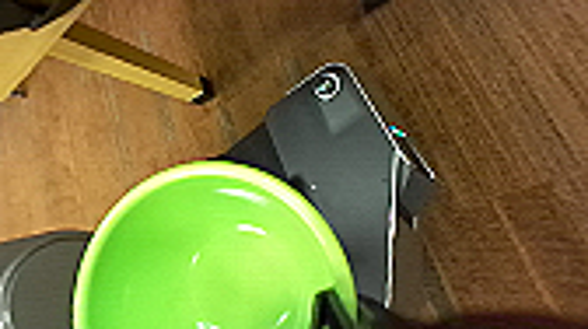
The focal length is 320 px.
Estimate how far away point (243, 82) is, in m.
1.116
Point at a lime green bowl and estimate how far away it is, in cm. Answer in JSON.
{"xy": [215, 253], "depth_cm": 18.5}
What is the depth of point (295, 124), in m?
0.678
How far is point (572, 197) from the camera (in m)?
0.665
